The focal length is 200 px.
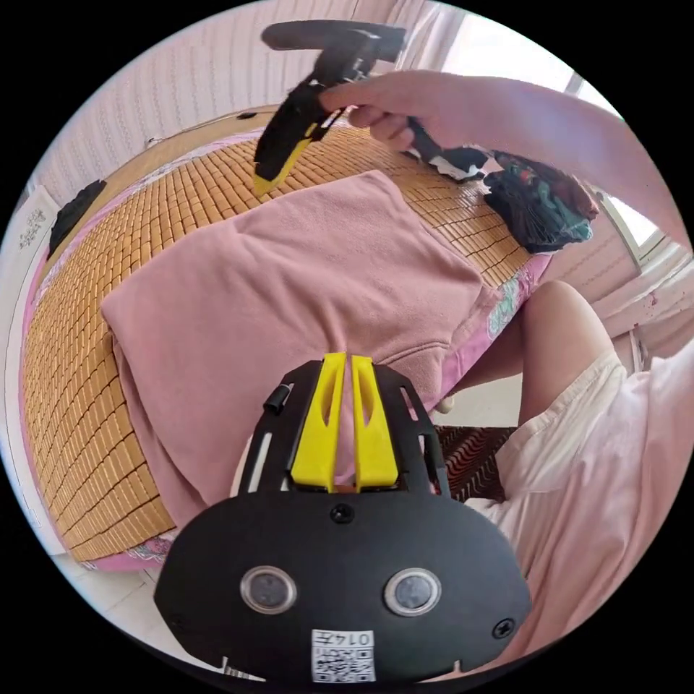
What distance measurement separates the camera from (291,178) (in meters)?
0.358

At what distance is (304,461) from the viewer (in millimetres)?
65

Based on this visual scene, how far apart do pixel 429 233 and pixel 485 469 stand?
44.4 cm

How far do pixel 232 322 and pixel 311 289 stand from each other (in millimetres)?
89

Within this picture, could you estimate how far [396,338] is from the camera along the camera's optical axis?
0.709ft

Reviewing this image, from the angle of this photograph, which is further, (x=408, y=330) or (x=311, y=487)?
(x=408, y=330)

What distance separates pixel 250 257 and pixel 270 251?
0.93 inches

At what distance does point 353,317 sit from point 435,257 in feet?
0.548

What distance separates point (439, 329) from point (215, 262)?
273 mm

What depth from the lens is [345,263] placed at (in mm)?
231

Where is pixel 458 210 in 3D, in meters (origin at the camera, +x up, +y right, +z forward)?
(0.373, 0.282, 0.410)

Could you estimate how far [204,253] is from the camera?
0.185 m

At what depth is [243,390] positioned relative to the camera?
0.562 feet

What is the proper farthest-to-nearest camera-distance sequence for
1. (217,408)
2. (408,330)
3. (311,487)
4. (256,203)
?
(256,203)
(408,330)
(217,408)
(311,487)

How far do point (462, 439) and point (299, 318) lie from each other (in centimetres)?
49.9

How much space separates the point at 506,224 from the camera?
17.79 inches

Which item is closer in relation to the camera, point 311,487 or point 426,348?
point 311,487

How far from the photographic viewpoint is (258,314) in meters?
0.191

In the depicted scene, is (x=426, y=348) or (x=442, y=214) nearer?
(x=426, y=348)

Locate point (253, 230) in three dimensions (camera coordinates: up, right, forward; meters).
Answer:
(0.150, -0.119, 0.206)

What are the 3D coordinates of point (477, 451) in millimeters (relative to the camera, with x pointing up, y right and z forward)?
(-219, 285, 377)

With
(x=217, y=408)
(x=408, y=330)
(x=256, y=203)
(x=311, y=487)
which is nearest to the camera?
(x=311, y=487)

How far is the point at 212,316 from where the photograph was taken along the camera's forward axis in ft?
0.581
